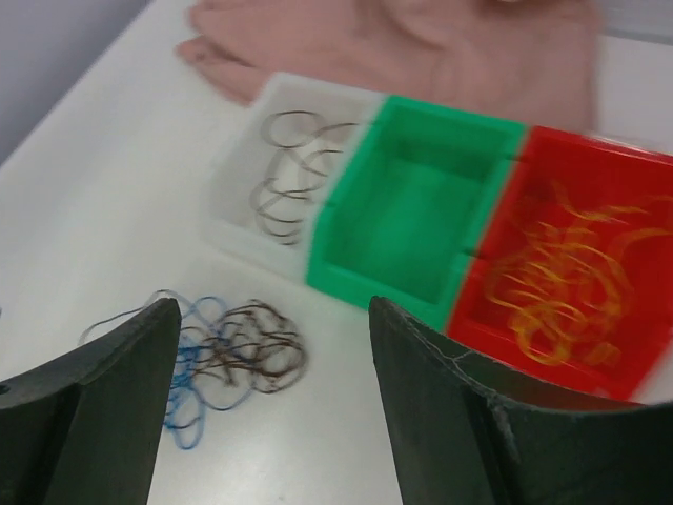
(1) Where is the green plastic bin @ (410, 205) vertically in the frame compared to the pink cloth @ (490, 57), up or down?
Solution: down
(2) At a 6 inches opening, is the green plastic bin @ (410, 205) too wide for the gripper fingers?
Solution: nope
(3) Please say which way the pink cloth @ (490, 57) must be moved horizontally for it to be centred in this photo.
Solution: left
